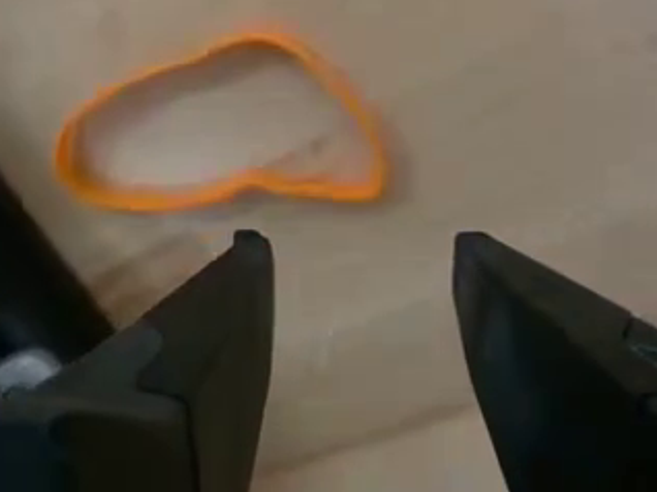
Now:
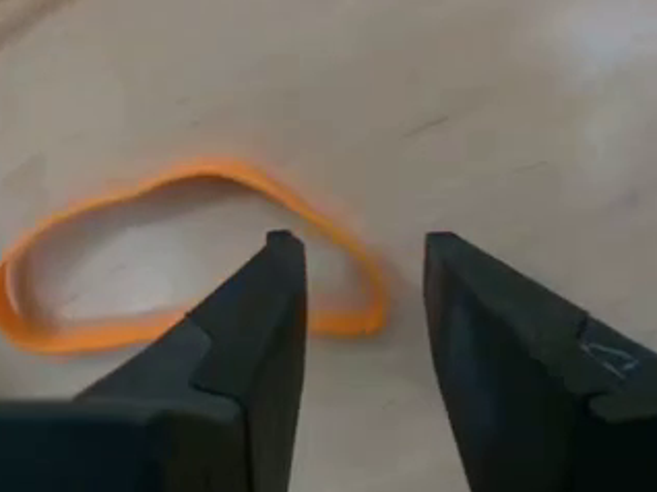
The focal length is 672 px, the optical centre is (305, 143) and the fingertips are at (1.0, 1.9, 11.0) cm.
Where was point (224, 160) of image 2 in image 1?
[267, 28]
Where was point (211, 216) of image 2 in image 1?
[256, 80]
